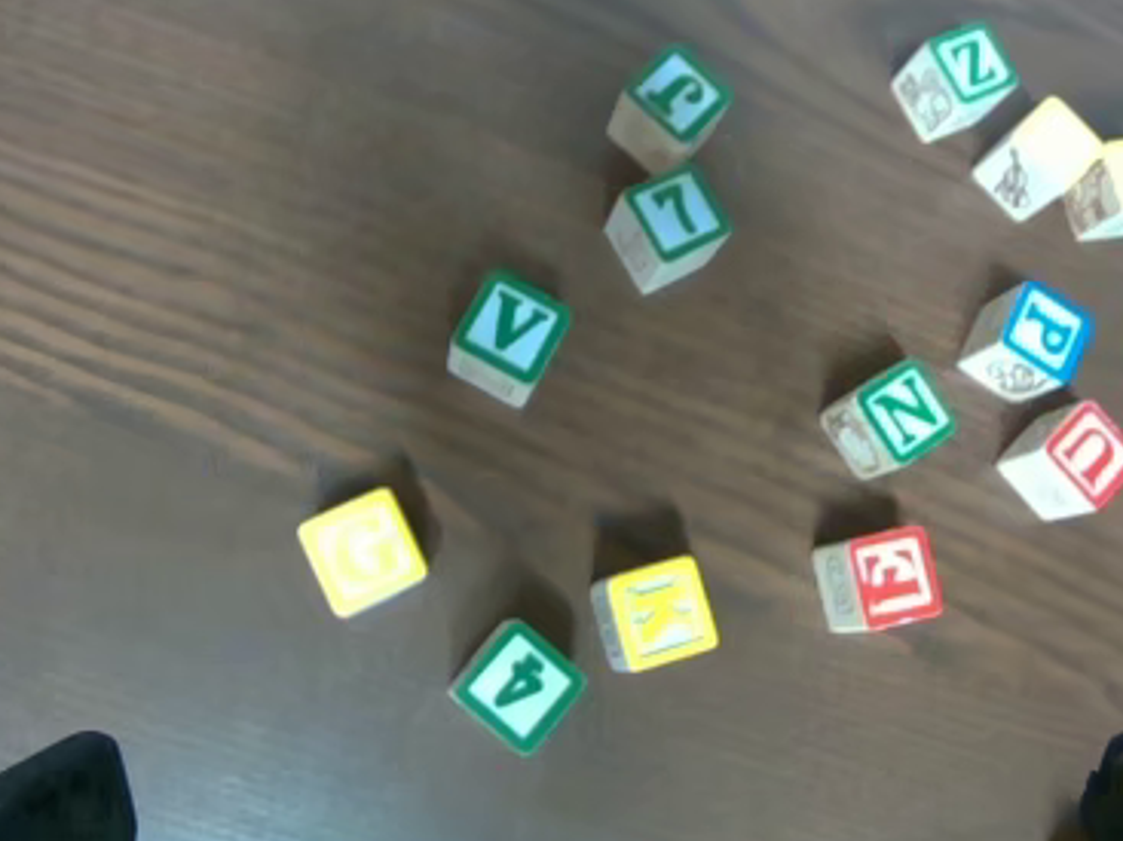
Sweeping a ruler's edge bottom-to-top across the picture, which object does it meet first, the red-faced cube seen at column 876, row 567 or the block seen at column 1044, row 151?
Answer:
The red-faced cube.
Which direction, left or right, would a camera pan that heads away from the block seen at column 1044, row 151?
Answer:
Left.
